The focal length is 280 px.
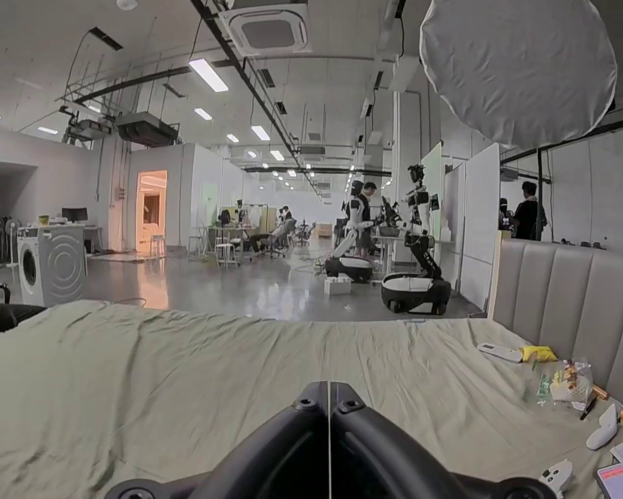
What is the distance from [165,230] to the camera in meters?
6.814

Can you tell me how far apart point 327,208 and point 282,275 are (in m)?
3.239

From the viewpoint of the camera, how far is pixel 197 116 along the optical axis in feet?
23.477

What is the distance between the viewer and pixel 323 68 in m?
5.959

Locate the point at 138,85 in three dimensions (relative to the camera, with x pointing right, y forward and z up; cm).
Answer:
(-465.1, 575.4, 439.7)

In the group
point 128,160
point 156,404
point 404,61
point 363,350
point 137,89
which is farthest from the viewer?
point 128,160

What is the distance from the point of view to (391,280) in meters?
2.816

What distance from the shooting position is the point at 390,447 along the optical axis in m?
0.060

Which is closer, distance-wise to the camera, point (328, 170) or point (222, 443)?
point (222, 443)

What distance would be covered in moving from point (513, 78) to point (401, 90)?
476.0 cm

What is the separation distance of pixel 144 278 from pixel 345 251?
334.7 centimetres

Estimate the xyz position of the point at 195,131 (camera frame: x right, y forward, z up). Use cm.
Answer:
(-340.2, 728.9, 342.9)

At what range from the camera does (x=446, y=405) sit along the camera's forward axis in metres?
0.483

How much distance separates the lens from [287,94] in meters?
6.994

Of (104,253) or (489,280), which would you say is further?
(104,253)

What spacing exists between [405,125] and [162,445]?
6740 mm

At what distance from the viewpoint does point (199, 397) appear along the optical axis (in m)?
0.511

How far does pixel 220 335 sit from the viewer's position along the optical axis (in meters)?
0.867

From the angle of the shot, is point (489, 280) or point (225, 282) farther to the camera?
point (225, 282)

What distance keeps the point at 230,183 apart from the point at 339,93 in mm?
3836

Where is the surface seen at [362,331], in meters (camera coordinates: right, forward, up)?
(0.180, 0.943, -0.289)

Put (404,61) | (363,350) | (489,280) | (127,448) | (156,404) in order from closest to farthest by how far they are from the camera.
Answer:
(127,448) < (156,404) < (363,350) < (489,280) < (404,61)

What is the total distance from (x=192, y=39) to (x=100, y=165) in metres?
4.478
